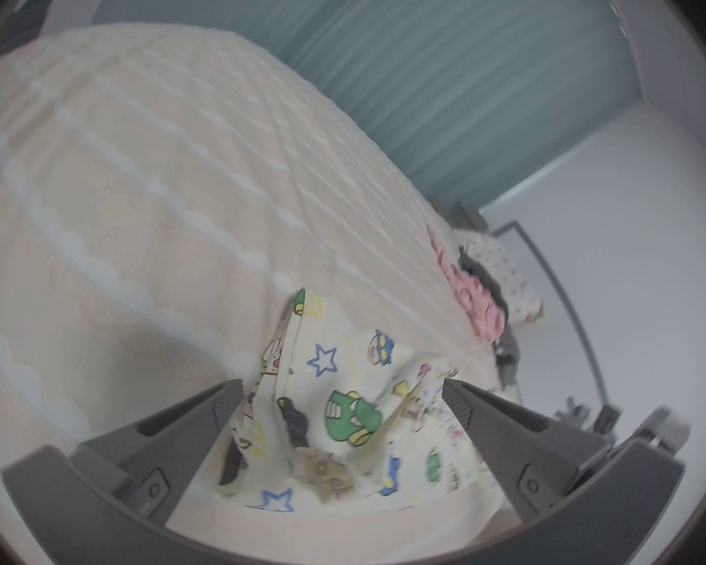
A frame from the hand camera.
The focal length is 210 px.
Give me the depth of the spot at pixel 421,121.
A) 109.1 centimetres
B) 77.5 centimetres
A

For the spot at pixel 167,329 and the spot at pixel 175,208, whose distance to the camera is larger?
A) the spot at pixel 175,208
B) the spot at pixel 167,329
A

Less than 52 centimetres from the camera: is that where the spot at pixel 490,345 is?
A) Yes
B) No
B

